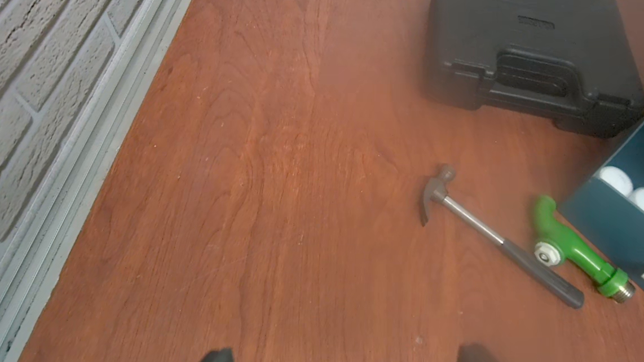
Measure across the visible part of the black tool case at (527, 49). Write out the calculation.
True span ≈ 23.2 cm
Endpoints: (428, 28), (637, 73)
Apparent span = √((637 − 428)² + (73 − 28)²) = 214 px
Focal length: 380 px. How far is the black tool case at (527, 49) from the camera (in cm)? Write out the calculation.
Depth = focal length × true span / apparent span = 380 × 23.2 / 214 = 41.2 cm
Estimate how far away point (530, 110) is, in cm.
44.2
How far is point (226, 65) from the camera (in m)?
0.463
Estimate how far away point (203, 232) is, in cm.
35.6
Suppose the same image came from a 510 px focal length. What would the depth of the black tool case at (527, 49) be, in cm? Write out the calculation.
Depth = focal length × true span / apparent span = 510 × 23.2 / 214 = 55.3 cm
